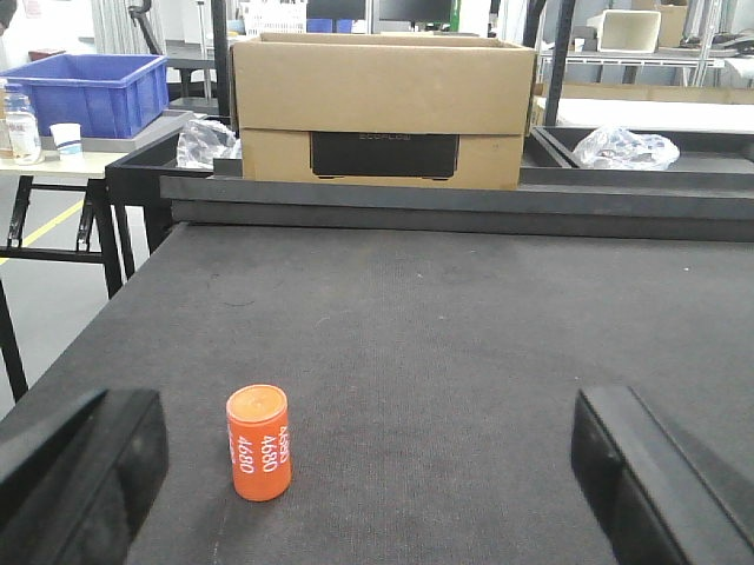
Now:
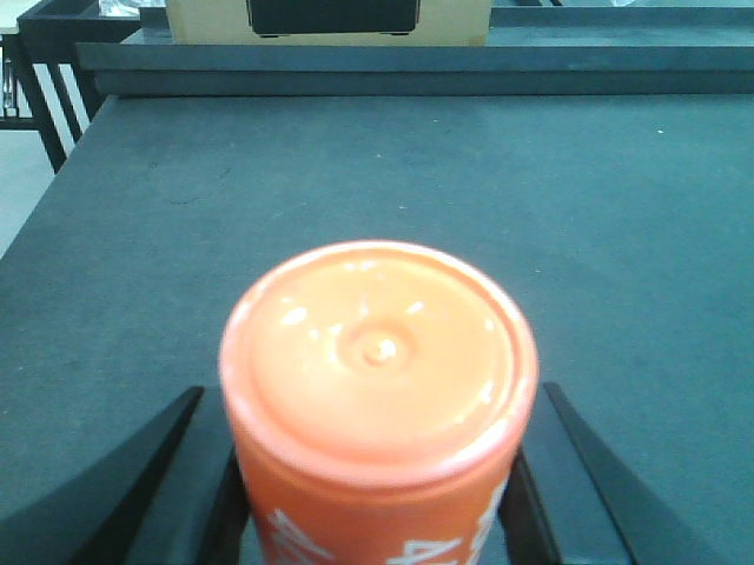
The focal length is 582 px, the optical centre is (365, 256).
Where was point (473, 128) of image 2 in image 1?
[507, 259]
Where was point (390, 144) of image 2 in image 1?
[430, 267]
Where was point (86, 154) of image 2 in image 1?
[156, 266]
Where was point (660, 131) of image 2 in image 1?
[687, 268]
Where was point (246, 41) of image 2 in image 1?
[305, 180]
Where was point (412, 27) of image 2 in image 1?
[451, 174]
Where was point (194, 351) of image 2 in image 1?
hidden
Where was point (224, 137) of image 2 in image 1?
[279, 256]
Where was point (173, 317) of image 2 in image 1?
[224, 397]
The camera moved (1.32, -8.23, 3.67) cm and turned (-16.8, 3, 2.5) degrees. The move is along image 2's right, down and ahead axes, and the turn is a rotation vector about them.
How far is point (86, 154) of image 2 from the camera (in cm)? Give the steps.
Same point in image 1: (156, 266)
Lens distortion: small
Without the rotation = (156, 266) rotated by (16.8, -3, -2.5) degrees = (109, 100)
Parallax in y = 100 - 154 = -54 px
Pixels from centre = 100 - 256 = -156 px
Depth = (focal length * move down - pixels from centre * move ahead) / parallax = (582 * (-8.23) - (-156) * 3.67) / (-54) = (-4789.86 - (-572.52)) / (-54) = -4217.34 / (-54) = 78.1 cm
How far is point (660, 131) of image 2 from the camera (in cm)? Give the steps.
Same point in image 1: (687, 268)
Lens distortion: small
Without the rotation = (687, 268) rotated by (16.8, -3, -2.5) degrees = (657, 81)
Parallax in y = 81 - 131 = -50 px
Pixels from centre = 81 - 256 = -175 px
Depth = (focal length * move down - pixels from centre * move ahead) / parallax = (582 * (-8.23) - (-175) * 3.67) / (-50) = (-4789.86 - (-642.25)) / (-50) = -4147.61 / (-50) = 83.0 cm
